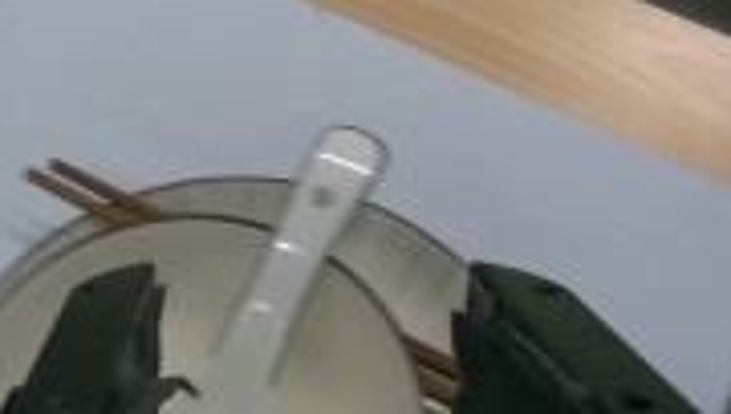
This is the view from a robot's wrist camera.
(1) What is the depth value of the white ceramic soup spoon at pixel (274, 338)? No need to be exact.
Solution: about 9 in
(2) How far away from the viewer does the surface at (266, 50) sit? No need to be exact.
Solution: about 14 in
(3) Say which is nearer to the lens: the surface at (367, 54) or the surface at (436, 330).
Solution: the surface at (436, 330)
(4) Say the depth of the surface at (655, 326). No need to be exact.
Solution: about 12 in
